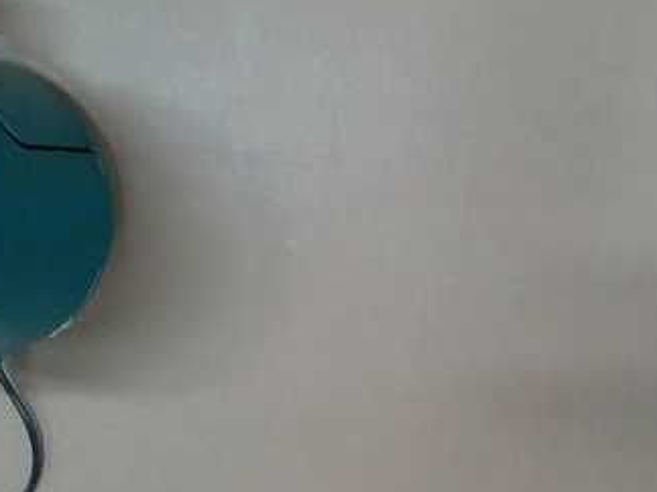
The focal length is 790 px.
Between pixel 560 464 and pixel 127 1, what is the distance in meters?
0.496

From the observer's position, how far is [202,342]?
0.652 metres

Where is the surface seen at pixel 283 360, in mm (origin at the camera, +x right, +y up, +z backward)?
(-35, -94, -642)

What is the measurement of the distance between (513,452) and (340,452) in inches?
5.58

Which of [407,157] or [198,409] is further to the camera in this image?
[198,409]

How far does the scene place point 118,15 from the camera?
640 millimetres

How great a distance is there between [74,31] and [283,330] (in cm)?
27.9

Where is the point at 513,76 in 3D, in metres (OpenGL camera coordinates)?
(0.141, 0.128, -0.595)

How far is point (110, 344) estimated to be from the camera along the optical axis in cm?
66.5

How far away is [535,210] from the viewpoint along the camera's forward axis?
0.600m

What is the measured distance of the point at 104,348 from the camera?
666 mm

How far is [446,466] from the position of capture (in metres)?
0.628

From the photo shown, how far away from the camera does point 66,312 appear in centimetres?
61.7

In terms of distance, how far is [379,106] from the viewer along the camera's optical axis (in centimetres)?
61.4

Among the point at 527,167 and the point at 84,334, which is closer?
the point at 527,167

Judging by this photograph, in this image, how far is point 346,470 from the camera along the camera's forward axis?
2.106ft

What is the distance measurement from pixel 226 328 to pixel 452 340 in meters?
0.182

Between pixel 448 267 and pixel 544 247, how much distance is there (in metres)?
0.076

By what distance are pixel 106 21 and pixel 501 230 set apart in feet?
1.120

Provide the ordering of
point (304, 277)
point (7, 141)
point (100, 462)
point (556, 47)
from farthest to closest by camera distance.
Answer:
point (100, 462)
point (304, 277)
point (556, 47)
point (7, 141)

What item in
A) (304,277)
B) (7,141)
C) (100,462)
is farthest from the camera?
(100,462)

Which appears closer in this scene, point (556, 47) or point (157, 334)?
point (556, 47)

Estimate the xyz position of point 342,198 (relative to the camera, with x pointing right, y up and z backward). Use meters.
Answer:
(0.013, 0.036, -0.624)
